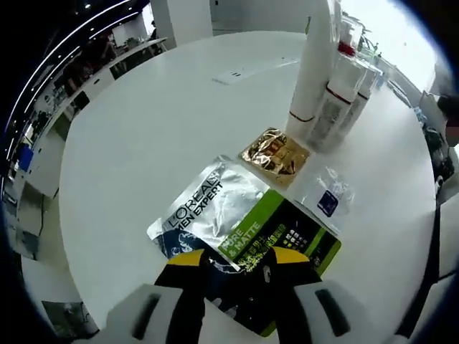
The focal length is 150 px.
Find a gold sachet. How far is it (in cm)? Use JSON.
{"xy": [275, 154], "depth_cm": 16.5}
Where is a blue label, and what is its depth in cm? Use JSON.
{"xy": [327, 201], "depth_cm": 14.2}
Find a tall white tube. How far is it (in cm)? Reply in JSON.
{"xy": [310, 68], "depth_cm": 9.1}
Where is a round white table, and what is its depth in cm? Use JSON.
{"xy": [143, 129], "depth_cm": 20.4}
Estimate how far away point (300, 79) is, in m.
0.108
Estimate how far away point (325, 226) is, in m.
0.132
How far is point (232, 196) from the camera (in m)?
0.148
